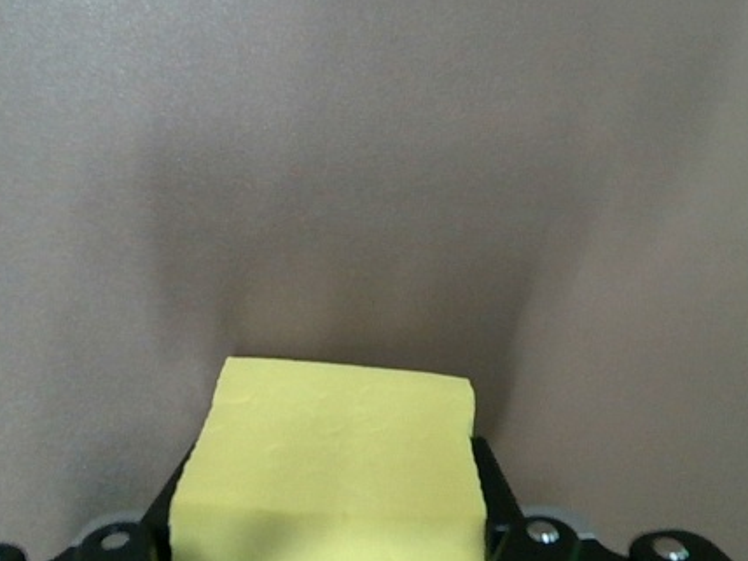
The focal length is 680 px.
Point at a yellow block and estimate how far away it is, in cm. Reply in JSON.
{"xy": [325, 514], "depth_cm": 11.2}
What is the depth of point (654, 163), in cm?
19.0
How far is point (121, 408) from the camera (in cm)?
17.0
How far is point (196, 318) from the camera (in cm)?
17.1
